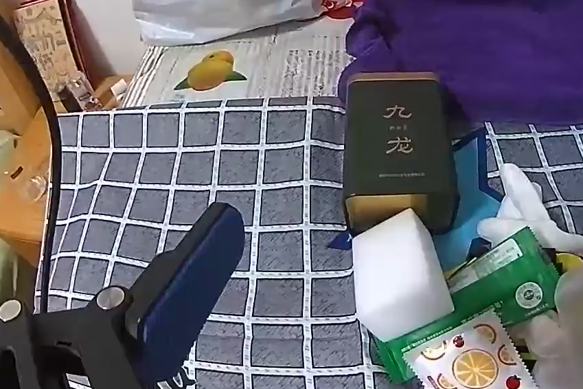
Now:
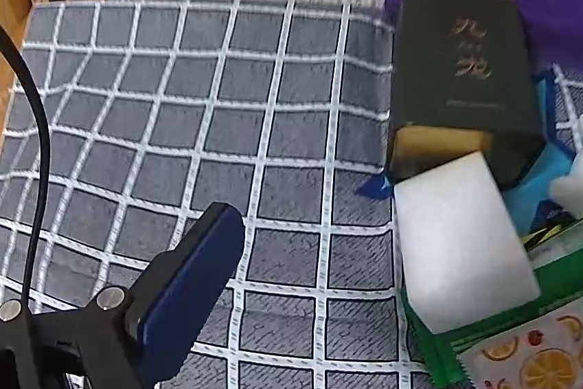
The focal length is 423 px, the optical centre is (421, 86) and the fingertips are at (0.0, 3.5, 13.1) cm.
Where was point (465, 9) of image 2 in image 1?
[395, 96]
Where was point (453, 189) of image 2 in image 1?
[392, 237]
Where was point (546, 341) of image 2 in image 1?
[468, 343]
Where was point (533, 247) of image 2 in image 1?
[454, 275]
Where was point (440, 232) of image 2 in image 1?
[380, 270]
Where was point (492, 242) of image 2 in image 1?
[422, 274]
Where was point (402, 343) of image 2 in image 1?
[366, 352]
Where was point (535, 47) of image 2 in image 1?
[466, 111]
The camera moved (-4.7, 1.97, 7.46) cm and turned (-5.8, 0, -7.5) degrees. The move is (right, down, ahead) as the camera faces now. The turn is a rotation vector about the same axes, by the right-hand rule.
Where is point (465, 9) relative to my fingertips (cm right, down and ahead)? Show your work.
In image 1: (395, 96)
Lens distortion: small
Corrected for the turn = (395, 96) rotated by (5.8, 0, 7.5) degrees = (397, 50)
Parallax in x = 397 - 465 = -68 px
Pixels from centre = 397 - 421 = -24 px
Depth = (focal length × move right - pixels from centre × move ahead) / parallax = (423 × (-4.7) - (-24) × 7.46) / (-68) = (-1988.1 - (-179.04)) / (-68) = -1809.06 / (-68) = 26.6 cm
Right of the camera = (x - centre x) × depth / focal length = (465 - 421) × 26.6 / 423 = 2.8 cm
Down from the camera = (y - centre y) × depth / focal length = (9 - 86) × 26.6 / 423 = -4.8 cm
Offset = (right, down, depth) - fingertips = (2.8, -4.8, 26.6) - (0.0, 3.5, 13.1) = (2.8, -8.3, 13.5) cm
Between the fingers? no
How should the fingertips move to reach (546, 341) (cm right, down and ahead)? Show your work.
In image 1: (468, 343)
Lens distortion: too large to triangulate
Depth by eye ≈ 15.8 cm
Right of the camera ≈ 5.6 cm
Down from the camera ≈ 11.4 cm
Offset = (right, down, depth) - fingertips = (5.6, 11.4, 15.8) - (0.0, 3.5, 13.1) = (5.6, 7.9, 2.7) cm
Between the fingers? no
